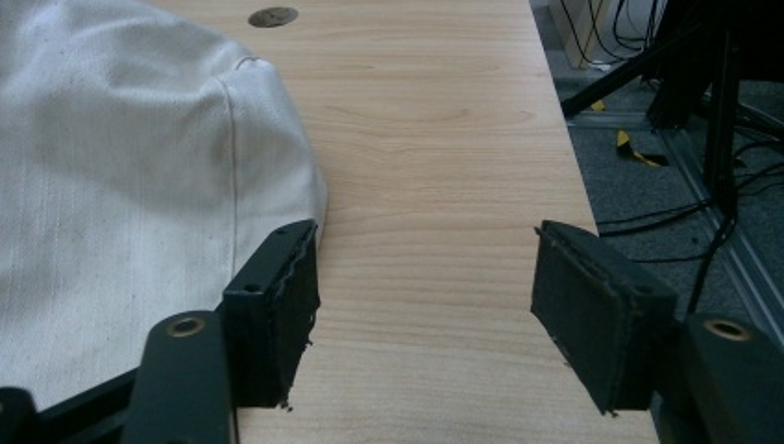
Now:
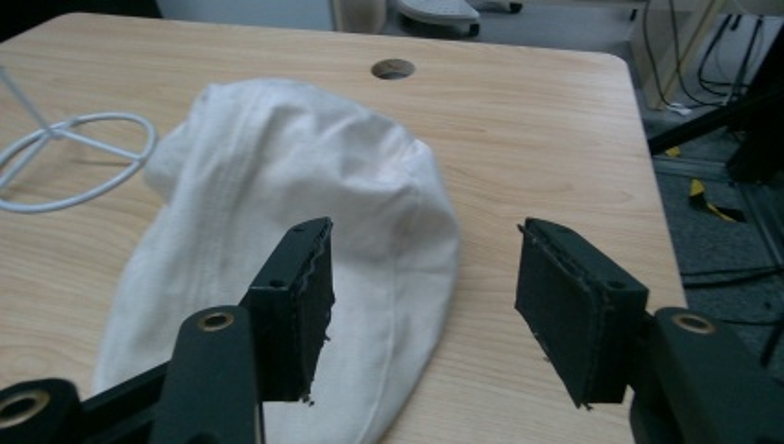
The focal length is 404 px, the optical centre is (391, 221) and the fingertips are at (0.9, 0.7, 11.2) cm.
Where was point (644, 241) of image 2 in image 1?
[546, 158]
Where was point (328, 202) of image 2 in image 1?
[102, 123]
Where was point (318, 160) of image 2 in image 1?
[71, 62]
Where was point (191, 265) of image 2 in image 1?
out of view
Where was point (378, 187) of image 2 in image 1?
[169, 97]
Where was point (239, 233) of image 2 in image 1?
out of view
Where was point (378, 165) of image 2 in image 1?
[192, 83]
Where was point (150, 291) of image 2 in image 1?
out of view
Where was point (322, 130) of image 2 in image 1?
[81, 26]
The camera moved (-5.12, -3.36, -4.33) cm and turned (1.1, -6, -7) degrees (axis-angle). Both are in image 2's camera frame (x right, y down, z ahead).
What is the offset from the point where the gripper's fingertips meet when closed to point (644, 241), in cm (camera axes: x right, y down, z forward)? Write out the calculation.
Match in image 1: (546, 158)
Lens distortion: small
Corrected for the turn = (546, 158) rotated by (-1.1, 6, 7) degrees = (603, 186)
Disparity in y = 186 - 241 = -55 px
Pixels from centre = 186 - 221 = -35 px
Depth = (focal length · move down - pixels from centre · move ahead) / disparity = (404 · (-3.36) - (-35) · (-4.33)) / (-55) = (-1357.44 - 151.55) / (-55) = -1508.99 / (-55) = 27.4 cm
Right of the camera ≈ 17.3 cm
Down from the camera ≈ 1.4 cm
From the fingertips = (right, down, depth) - fingertips = (17.3, 1.4, 27.4) - (0.9, 0.7, 11.2) = (16.4, 0.7, 16.2) cm
Would closing now pinch that exact spot? no
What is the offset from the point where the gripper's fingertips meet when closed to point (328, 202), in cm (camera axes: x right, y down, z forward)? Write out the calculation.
Match in image 1: (102, 123)
Lens distortion: small
Corrected for the turn = (102, 123) rotated by (-1.1, 6, 7) degrees = (175, 107)
Disparity in x = 175 - 328 = -153 px
Pixels from centre = 175 - 391 = -216 px
Depth = (focal length · move right - pixels from centre · move ahead) / disparity = (404 · (-5.12) - (-216) · (-4.33)) / (-153) = (-2068.48 - 935.28) / (-153) = -3003.76 / (-153) = 19.6 cm
Right of the camera = (x - centre x) · depth / focal length = (328 - 391) · 19.6 / 404 = -3.1 cm
Down from the camera = (y - centre y) · depth / focal length = (202 - 221) · 19.6 / 404 = -0.9 cm
From the fingertips = (right, down, depth) - fingertips = (-3.1, -0.9, 19.6) - (0.9, 0.7, 11.2) = (-4.0, -1.6, 8.4) cm
Would closing now pinch that exact spot? no
